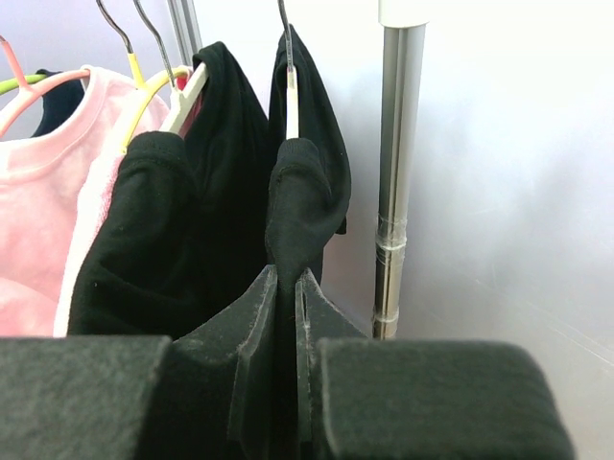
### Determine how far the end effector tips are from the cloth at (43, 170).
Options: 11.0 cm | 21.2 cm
21.2 cm

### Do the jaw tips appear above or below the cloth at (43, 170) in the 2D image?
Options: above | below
below

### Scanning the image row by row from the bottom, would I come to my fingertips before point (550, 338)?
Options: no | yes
no

